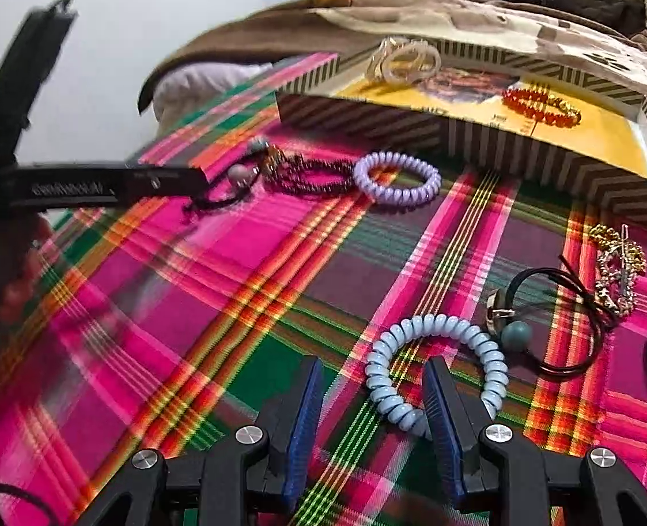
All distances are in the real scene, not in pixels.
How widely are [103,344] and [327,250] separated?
0.136m

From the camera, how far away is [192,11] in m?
1.228

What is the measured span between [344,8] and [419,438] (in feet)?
2.878

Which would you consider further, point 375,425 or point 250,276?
point 250,276

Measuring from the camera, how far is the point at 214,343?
0.156 m

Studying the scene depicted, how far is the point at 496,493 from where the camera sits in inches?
2.25

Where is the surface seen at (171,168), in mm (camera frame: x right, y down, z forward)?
(-87, -53, 183)

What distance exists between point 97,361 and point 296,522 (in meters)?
0.132

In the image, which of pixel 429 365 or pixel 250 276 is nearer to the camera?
pixel 429 365

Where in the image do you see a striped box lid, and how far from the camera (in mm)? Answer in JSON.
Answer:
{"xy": [488, 140], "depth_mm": 198}

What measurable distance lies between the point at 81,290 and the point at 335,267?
173mm

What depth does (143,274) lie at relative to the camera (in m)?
0.197

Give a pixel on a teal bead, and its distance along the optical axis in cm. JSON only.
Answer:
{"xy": [516, 335], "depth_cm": 12.3}

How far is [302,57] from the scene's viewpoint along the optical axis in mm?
470

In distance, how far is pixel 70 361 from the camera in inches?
6.32

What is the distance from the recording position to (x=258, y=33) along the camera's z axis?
0.647 m

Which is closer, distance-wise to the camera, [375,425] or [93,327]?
[375,425]

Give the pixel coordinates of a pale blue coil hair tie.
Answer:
[381,369]

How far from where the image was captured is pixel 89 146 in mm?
1086

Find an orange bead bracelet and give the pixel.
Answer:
[543,105]

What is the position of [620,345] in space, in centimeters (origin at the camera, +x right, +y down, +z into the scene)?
(13.4, 3.7, 11.7)
